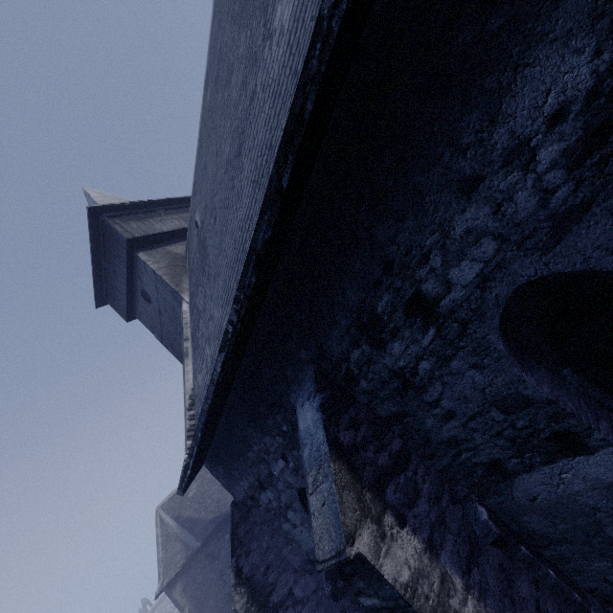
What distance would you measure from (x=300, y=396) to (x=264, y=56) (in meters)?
3.88

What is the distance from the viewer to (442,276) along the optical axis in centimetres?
239

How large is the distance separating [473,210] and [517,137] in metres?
0.46

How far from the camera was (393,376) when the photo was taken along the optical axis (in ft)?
9.93

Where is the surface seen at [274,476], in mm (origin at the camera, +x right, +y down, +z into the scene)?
(-542, 2873, 5180)

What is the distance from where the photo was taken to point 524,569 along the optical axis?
2.75m

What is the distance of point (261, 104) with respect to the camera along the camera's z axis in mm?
3406

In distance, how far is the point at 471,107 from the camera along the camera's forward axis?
1.91 m

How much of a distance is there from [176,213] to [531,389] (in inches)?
485

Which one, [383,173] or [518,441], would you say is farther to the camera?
[518,441]

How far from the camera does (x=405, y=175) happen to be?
2268 mm

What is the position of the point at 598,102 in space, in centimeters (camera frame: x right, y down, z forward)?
(154, -108, 161)

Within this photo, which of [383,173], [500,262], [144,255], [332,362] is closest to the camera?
[500,262]

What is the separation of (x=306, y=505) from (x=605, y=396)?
4.41m

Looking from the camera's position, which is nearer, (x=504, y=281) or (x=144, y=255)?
(x=504, y=281)

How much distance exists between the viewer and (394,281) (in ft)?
8.64

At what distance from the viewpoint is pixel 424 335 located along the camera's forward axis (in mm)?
2670

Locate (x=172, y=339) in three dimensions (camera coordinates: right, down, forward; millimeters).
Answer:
(-4700, 1162, 10781)

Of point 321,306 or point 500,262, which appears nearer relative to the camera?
point 500,262

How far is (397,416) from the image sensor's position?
10.5 ft

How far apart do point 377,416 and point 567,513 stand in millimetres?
1694

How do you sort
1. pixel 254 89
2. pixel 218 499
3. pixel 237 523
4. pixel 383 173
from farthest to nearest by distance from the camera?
pixel 218 499
pixel 237 523
pixel 254 89
pixel 383 173

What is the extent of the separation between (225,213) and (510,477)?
15.9 ft
